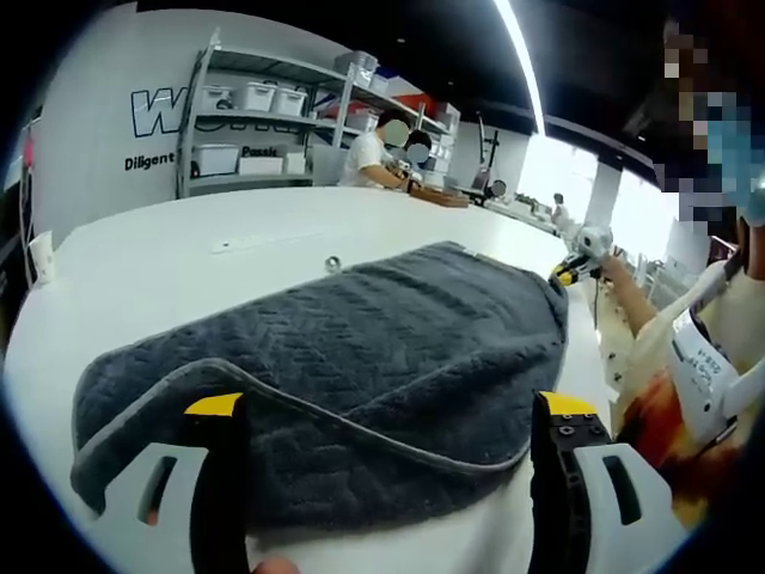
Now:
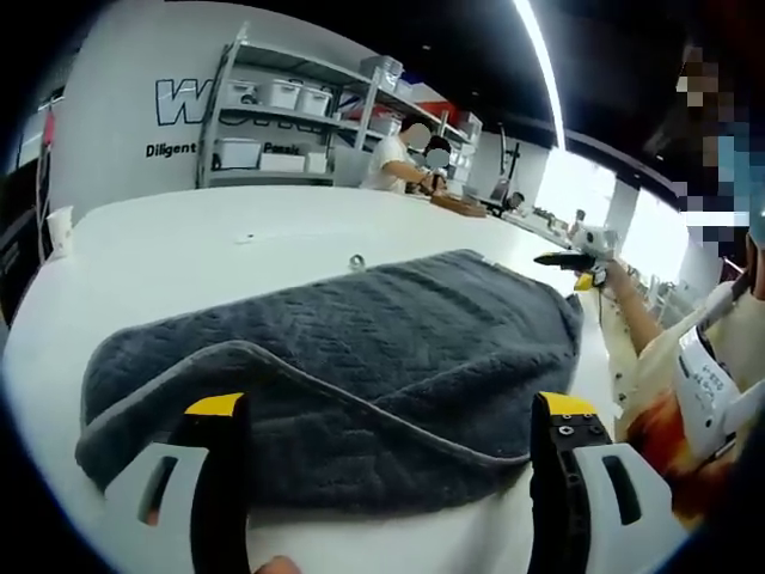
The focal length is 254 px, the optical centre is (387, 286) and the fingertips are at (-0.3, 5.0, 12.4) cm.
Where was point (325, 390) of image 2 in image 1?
[296, 404]
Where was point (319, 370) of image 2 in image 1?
[293, 381]
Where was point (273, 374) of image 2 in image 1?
[245, 391]
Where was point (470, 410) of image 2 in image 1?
[449, 415]
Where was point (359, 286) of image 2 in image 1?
[334, 289]
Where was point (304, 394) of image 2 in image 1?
[275, 409]
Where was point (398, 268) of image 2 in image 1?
[375, 267]
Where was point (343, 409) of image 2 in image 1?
[314, 424]
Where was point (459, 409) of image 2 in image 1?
[437, 415]
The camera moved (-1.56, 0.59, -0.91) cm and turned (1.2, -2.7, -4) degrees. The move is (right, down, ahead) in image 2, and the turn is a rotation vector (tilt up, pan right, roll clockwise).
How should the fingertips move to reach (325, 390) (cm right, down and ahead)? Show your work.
Match in image 1: (296, 404)
Lens distortion: too large to triangulate
Estimated depth ≈ 15.1 cm
Right of the camera ≈ -4.0 cm
Down from the camera ≈ 6.7 cm
Offset = (right, down, depth) - fingertips = (-4.0, 6.7, 15.1) - (-0.3, 5.0, 12.4) = (-3.7, 1.7, 2.7) cm
If I closed now, would that point be between the fingertips? no
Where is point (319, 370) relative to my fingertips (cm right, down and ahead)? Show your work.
Match in image 1: (293, 381)
Lens distortion: too large to triangulate
Estimated depth ≈ 17.8 cm
Right of the camera ≈ -5.1 cm
Down from the camera ≈ 6.2 cm
Offset = (right, down, depth) - fingertips = (-5.1, 6.2, 17.8) - (-0.3, 5.0, 12.4) = (-4.8, 1.2, 5.4) cm
If I closed now, would that point be between the fingertips? no
